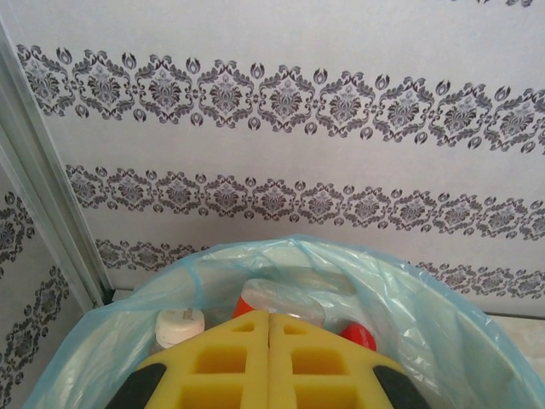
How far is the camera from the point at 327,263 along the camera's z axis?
0.839 ft

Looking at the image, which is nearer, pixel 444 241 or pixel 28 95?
pixel 28 95

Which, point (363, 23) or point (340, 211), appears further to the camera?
point (340, 211)

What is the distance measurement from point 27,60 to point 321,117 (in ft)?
0.941

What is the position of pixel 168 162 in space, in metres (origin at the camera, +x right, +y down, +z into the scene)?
(-0.114, -0.052, 0.389)

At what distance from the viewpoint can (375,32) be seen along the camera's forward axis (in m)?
0.289

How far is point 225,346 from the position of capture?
0.071 metres

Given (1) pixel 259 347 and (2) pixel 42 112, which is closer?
(1) pixel 259 347

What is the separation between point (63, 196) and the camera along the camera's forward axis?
1.342ft

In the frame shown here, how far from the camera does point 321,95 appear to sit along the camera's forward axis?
32.9cm

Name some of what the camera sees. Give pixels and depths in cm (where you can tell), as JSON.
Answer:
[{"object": "white-capped bottle", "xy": [179, 326], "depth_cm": 22.9}, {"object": "clear bottle", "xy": [285, 297]}, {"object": "red cap", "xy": [358, 336], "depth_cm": 27.6}]

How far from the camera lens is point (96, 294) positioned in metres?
0.529

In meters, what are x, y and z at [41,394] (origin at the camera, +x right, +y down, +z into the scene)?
(-0.110, 0.091, 0.161)

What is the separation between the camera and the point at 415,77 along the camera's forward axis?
314 mm

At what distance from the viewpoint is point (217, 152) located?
1.239 feet

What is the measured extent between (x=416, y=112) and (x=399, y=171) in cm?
7.5

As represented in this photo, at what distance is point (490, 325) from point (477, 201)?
25.8 cm

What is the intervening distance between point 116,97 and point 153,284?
0.708 feet
